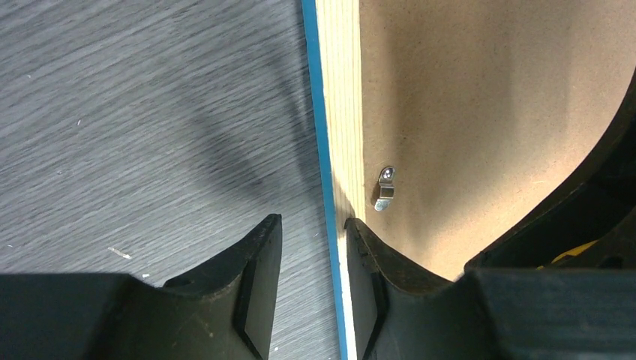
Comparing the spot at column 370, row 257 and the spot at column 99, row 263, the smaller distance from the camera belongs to the spot at column 370, row 257.
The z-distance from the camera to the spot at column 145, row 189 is 14 centimeters.
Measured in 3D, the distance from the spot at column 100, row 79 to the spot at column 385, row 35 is 11 centimeters.
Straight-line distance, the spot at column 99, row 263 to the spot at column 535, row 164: 24 centimeters.
